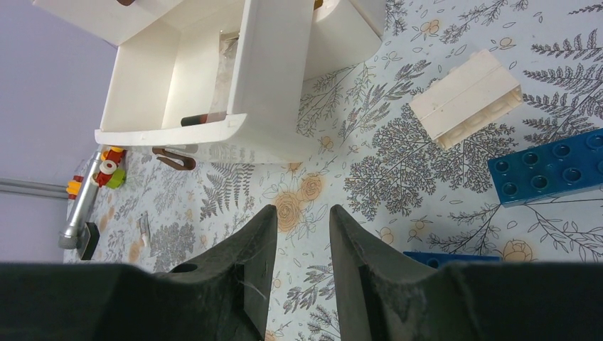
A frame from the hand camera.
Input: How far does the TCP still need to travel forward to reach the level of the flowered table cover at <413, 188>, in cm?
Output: 7.5 cm
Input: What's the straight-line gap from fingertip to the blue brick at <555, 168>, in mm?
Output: 159 mm
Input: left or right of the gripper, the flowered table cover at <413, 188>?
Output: Right
